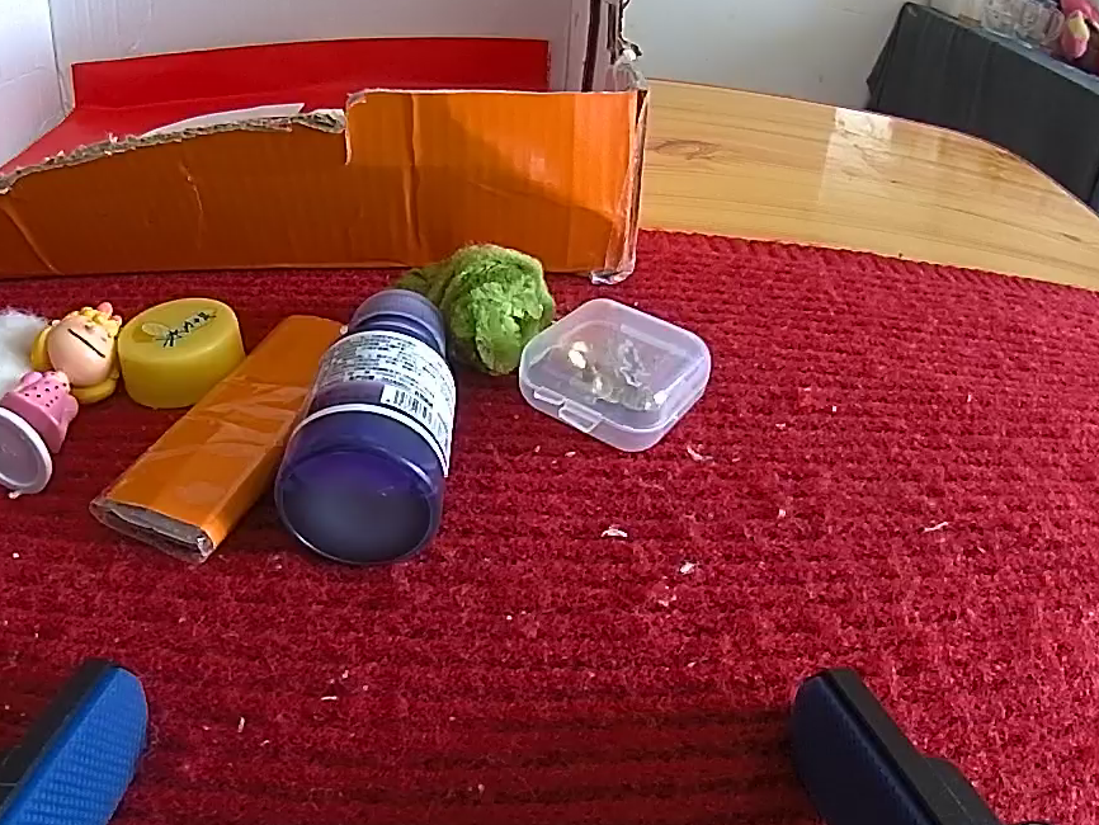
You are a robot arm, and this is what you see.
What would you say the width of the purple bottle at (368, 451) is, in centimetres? 2.6 centimetres
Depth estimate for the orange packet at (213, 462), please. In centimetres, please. 14.2 centimetres
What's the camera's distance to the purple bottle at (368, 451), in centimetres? 12.6 centimetres
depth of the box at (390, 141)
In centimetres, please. 19.0 centimetres
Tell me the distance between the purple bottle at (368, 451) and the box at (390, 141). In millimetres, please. 106 millimetres
